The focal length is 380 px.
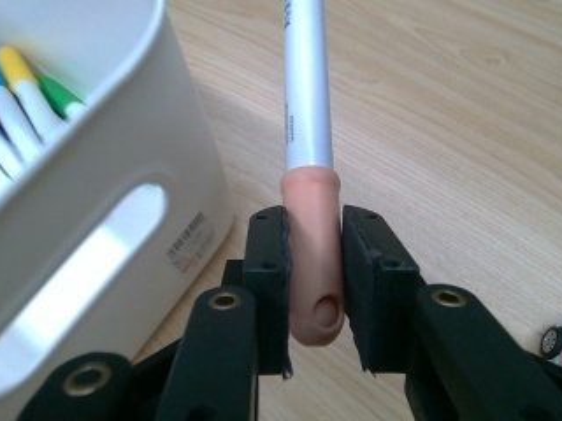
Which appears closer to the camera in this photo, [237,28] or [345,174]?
[345,174]

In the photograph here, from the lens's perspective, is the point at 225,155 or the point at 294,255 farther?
the point at 225,155

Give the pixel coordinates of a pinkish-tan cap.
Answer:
[315,249]

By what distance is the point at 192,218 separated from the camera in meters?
0.173

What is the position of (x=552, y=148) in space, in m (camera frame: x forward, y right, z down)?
(0.243, 0.174, -0.040)

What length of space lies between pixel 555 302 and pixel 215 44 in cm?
29.1

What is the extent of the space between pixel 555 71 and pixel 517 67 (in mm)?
25

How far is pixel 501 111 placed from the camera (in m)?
0.257

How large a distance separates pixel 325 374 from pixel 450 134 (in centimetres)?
17.2

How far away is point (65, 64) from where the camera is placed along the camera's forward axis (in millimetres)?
252

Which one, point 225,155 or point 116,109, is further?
point 225,155

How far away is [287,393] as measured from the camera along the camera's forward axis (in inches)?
7.86

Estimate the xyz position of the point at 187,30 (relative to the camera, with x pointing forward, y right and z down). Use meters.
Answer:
(0.317, -0.078, -0.150)

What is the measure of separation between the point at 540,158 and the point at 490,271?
85 mm

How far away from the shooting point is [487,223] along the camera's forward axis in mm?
227

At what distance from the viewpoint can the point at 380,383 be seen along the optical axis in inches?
7.79

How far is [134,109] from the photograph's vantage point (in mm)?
107

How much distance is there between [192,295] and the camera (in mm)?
225
